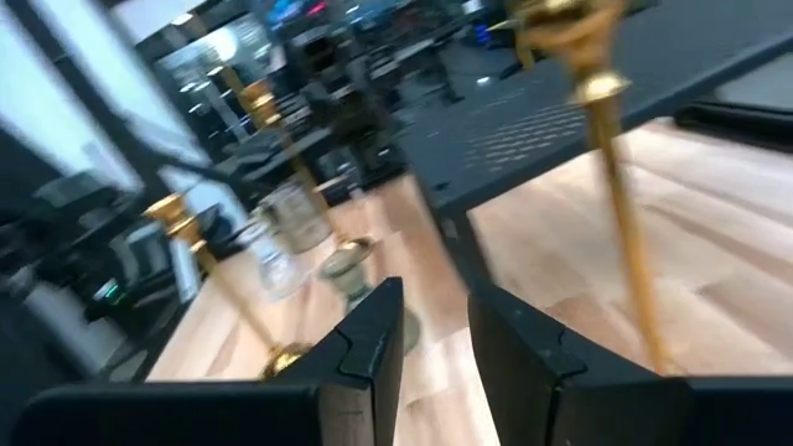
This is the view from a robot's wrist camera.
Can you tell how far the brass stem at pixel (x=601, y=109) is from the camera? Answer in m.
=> 0.100 m.
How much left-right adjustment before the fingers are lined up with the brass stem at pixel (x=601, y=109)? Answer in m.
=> 0.039 m right.
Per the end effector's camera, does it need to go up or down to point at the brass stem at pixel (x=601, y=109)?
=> Up.
